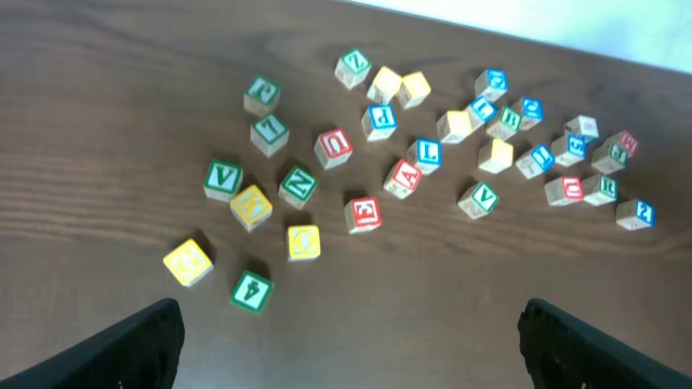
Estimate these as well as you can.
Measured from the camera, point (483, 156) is 45.7 cm away.
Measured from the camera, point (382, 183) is 41.8 cm away.
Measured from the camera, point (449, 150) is 45.8 cm away.
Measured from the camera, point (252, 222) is 33.4 cm away.
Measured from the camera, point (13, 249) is 30.4 cm away.
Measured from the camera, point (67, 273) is 30.9 cm away.
